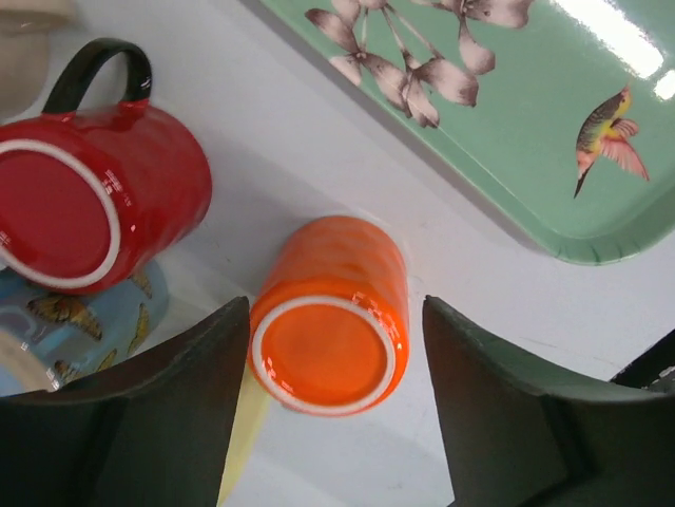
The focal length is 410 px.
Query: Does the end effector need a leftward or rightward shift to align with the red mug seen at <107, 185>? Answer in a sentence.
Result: With the gripper as reference, the red mug seen at <107, 185> sits to the left.
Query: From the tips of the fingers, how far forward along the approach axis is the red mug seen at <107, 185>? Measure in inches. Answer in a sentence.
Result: For the fingertips to be even with the red mug seen at <107, 185>, the arm must advance 2.1 inches.
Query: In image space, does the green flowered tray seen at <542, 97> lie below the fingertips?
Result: No.
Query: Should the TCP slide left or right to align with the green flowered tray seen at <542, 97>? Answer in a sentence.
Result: Aligning the TCP with the green flowered tray seen at <542, 97> requires a shift to the right.
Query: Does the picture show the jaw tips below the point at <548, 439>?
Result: No.
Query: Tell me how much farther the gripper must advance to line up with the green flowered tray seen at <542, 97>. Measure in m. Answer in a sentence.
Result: The gripper's remaining advance to be level with the green flowered tray seen at <542, 97> is 0.122 meters.
